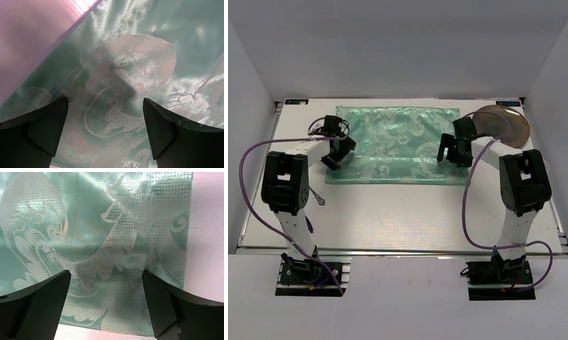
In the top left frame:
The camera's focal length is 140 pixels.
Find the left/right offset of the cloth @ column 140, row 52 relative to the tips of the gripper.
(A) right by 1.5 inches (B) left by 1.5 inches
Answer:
A
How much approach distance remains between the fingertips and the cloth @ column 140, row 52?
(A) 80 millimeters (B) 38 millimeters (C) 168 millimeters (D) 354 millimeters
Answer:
B
